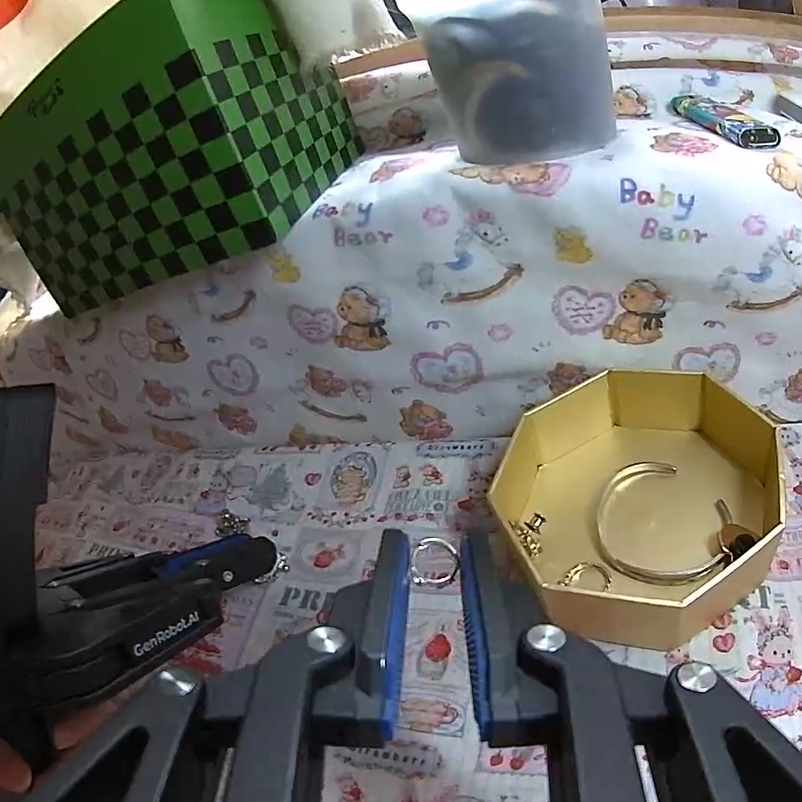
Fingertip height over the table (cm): 8.3
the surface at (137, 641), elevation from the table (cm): 9.1
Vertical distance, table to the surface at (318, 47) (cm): 21.8
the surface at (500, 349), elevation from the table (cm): 6.0
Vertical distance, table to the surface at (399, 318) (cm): 8.3
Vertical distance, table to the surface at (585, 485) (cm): 0.0
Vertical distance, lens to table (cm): 19.2
